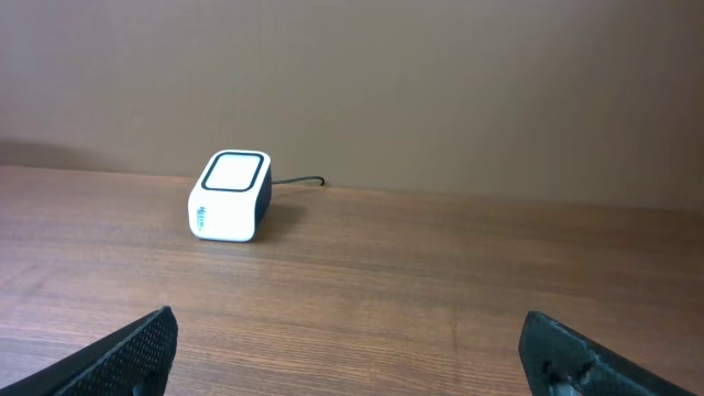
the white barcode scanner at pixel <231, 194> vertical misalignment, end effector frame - down: 11.5 cm
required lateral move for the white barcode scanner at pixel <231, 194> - left
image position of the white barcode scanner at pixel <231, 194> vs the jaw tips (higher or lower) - higher
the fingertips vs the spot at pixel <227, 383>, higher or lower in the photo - higher
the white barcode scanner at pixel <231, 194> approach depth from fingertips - 34.3 cm
